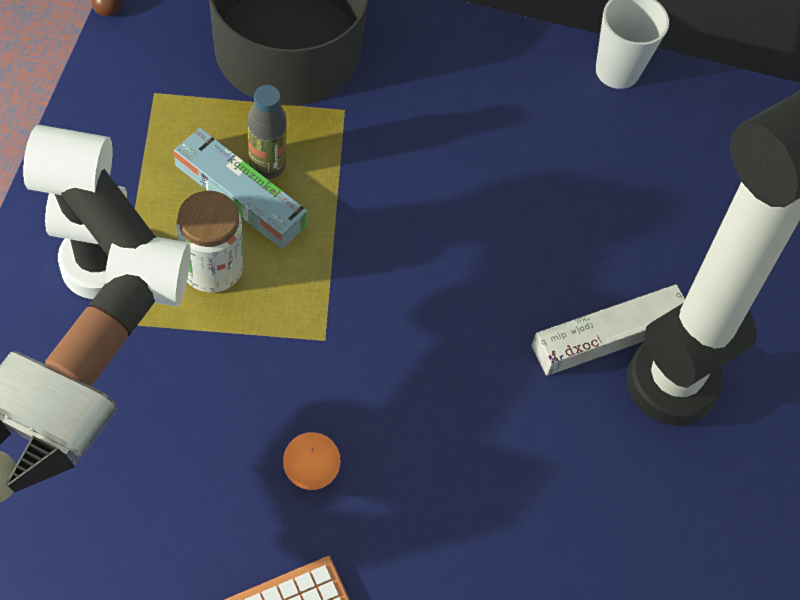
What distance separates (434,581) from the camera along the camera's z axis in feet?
4.920

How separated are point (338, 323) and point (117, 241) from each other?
329mm

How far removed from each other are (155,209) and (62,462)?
45.5 cm

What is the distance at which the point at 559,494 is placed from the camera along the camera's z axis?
155.9 cm

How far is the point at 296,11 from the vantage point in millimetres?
1852

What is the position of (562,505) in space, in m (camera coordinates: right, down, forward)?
(0.183, 0.231, 1.553)

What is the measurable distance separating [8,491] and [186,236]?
0.366 metres

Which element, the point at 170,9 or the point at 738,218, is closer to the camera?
the point at 738,218

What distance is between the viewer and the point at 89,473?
5.006 feet

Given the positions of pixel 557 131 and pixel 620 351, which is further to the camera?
pixel 557 131

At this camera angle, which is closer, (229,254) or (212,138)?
(229,254)

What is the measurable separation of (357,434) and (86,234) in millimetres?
376

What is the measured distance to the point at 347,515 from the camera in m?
1.527

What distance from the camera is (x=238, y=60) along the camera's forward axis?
1730mm

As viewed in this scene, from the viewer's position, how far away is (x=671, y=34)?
2058 mm

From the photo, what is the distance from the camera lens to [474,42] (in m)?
1.857

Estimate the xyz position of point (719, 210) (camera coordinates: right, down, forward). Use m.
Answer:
(0.407, -0.114, 1.760)
